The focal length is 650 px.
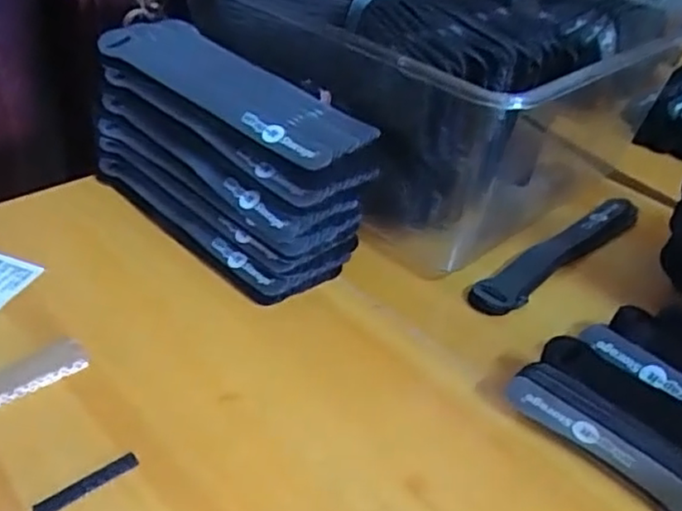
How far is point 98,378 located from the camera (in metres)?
0.339

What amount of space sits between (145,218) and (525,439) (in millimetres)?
292

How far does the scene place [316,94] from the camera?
1.422 feet

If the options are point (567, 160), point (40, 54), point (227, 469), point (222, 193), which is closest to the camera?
point (227, 469)

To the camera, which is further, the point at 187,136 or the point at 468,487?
the point at 187,136

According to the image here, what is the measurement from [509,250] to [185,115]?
0.787 ft

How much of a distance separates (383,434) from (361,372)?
0.043 m

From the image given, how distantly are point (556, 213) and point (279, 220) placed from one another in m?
0.248

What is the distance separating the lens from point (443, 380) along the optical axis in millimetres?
377

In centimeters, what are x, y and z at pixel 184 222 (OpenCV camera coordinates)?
(-10.6, -2.2, 44.4)

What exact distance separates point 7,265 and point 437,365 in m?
0.274

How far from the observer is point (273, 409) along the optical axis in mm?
336

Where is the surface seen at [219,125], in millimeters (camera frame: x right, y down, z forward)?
(-73, -79, 396)

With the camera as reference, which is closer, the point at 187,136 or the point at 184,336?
the point at 184,336

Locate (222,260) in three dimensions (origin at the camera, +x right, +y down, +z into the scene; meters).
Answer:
(-0.078, 0.004, 0.429)

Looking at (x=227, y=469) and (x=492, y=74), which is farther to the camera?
(x=492, y=74)

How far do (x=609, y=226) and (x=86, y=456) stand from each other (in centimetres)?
40.8

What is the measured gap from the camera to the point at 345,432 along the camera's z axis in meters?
0.333

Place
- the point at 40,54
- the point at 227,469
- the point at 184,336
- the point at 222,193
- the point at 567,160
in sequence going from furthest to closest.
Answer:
1. the point at 567,160
2. the point at 40,54
3. the point at 222,193
4. the point at 184,336
5. the point at 227,469

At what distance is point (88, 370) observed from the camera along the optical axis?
0.342 metres

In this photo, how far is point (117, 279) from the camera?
1.329 feet

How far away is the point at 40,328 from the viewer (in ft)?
1.202

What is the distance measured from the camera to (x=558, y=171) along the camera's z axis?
58.7cm
